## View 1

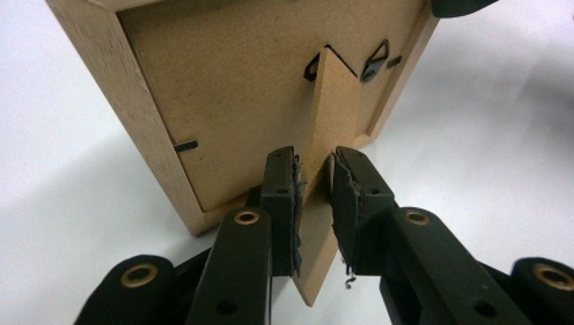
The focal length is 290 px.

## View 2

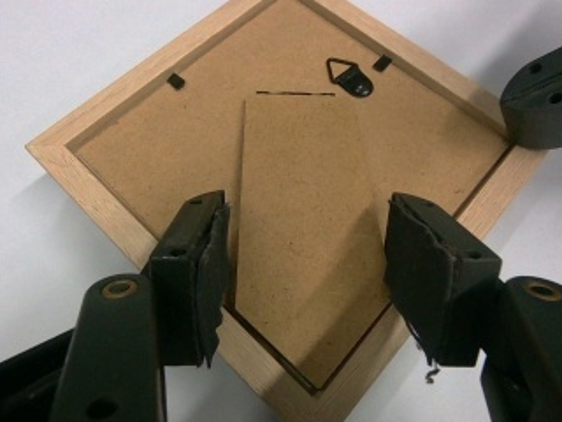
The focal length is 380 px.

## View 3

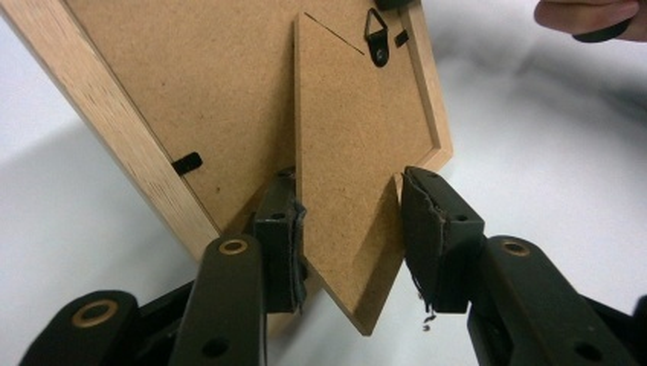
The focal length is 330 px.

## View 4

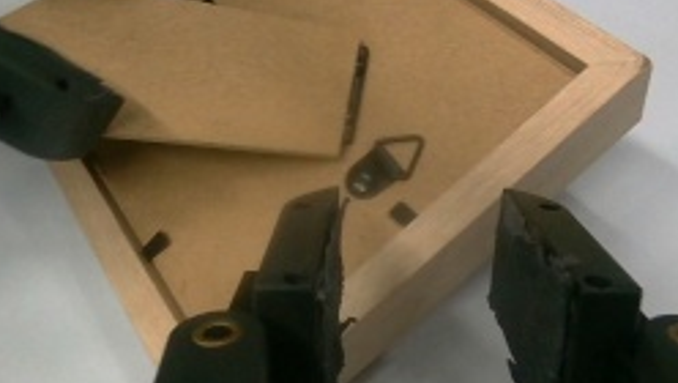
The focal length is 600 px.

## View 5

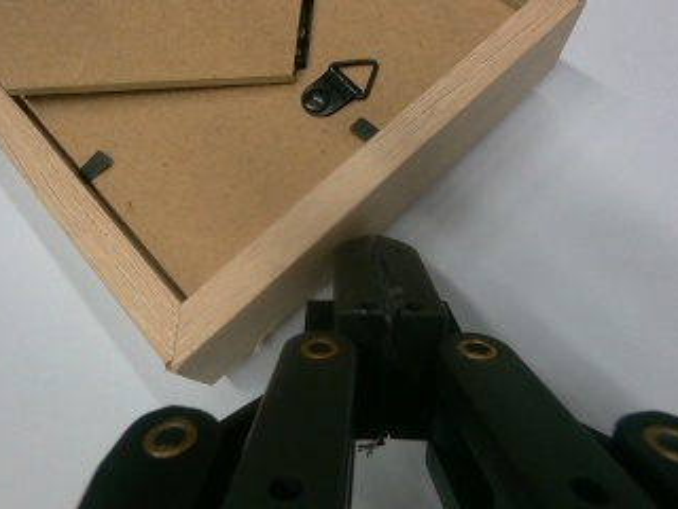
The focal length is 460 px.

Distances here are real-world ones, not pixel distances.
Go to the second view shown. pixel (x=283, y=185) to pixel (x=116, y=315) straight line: 0.05m
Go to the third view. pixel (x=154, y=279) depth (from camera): 0.13m
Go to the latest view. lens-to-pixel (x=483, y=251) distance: 0.12m
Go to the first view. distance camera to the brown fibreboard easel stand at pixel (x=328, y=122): 0.10m
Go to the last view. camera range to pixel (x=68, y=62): 0.11m
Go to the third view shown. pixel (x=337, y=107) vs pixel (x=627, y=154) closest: pixel (x=337, y=107)
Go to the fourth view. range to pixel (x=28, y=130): 0.12m
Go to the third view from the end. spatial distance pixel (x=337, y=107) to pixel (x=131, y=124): 0.05m
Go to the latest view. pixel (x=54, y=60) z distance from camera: 0.11m
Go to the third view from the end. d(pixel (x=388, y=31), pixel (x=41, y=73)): 0.17m
